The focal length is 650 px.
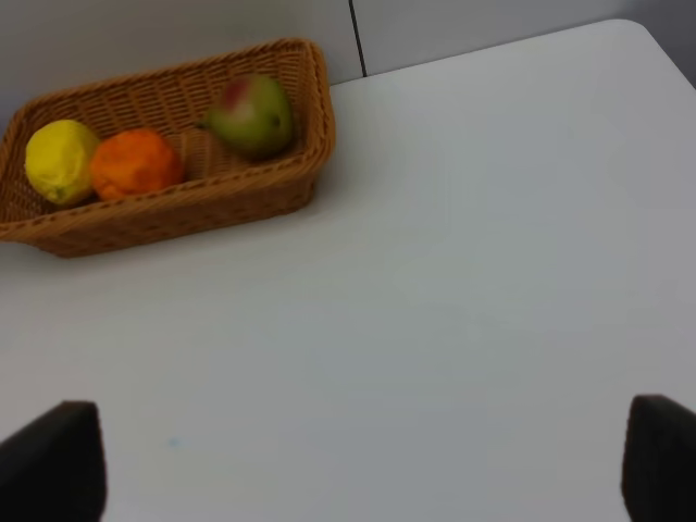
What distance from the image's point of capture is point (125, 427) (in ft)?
1.47

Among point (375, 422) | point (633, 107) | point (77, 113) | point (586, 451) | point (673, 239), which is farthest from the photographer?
point (77, 113)

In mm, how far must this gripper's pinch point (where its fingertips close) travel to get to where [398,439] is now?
293

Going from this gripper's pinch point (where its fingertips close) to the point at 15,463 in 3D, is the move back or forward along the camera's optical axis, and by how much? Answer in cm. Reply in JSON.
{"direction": "back", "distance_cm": 2.8}

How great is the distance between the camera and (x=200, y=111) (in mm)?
637

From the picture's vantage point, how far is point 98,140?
592mm

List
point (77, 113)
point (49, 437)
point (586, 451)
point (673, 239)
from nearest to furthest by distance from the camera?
point (49, 437) → point (586, 451) → point (673, 239) → point (77, 113)

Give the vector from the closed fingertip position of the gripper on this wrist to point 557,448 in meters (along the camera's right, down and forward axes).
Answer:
(0.116, 0.074, 0.259)

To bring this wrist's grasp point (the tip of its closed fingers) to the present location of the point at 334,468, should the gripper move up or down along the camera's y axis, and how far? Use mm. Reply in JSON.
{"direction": "down", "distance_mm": 92}

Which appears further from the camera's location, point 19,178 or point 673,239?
point 19,178

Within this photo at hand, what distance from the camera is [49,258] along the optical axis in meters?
0.58

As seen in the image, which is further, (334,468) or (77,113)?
(77,113)

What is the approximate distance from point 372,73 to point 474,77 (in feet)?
0.33

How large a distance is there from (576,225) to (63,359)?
15.59 inches

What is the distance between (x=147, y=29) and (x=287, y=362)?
0.35 meters

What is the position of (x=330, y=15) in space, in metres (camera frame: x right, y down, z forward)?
(-0.015, -0.228, 0.601)

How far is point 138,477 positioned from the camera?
422 millimetres

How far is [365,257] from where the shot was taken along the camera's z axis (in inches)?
19.88

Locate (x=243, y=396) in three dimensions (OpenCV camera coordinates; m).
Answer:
(-0.070, 0.089, 0.446)

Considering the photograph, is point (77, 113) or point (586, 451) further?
point (77, 113)

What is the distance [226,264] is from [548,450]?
0.28 metres

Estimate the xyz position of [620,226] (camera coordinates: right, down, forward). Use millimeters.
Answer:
(197, -28, 474)

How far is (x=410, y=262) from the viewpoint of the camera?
49.2 centimetres

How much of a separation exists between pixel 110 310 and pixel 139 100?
219mm

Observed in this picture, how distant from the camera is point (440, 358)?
0.43 metres

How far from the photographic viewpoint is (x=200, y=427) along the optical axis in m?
0.44

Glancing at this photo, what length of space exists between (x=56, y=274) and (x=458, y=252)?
0.34m
